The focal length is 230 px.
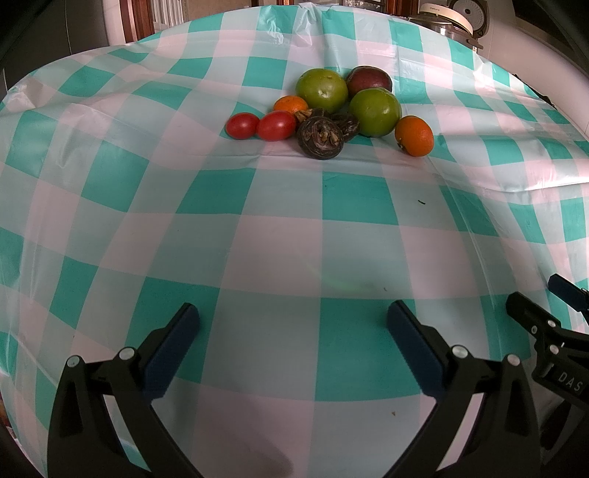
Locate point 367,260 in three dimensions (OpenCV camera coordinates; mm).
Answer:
(44, 11, 133)

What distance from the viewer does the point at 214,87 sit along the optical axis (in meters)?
0.227

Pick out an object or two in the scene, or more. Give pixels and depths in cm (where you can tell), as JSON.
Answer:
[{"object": "rice cooker", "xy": [451, 18]}, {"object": "checked tablecloth", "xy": [287, 235], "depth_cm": 14.4}, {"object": "dark red fruit", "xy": [369, 80], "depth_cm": 20.9}]

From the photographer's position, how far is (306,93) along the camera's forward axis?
0.218 m

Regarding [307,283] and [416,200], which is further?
[416,200]

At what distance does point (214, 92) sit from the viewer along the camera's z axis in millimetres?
215

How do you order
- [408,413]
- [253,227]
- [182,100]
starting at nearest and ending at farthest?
1. [408,413]
2. [253,227]
3. [182,100]

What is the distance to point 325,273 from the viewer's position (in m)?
0.128

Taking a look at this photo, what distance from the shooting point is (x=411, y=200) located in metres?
0.164

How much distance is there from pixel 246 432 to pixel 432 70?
45.2 cm

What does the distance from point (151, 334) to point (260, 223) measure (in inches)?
3.83

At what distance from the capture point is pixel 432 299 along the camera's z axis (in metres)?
0.115

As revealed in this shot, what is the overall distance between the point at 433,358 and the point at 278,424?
0.240 ft

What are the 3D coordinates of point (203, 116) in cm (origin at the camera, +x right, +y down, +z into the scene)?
(-9.3, -12.9, 19.3)

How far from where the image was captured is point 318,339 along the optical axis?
10.6 centimetres

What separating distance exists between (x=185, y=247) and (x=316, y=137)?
0.134 m

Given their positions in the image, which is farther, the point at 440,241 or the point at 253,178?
the point at 253,178

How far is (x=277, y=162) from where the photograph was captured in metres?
0.191
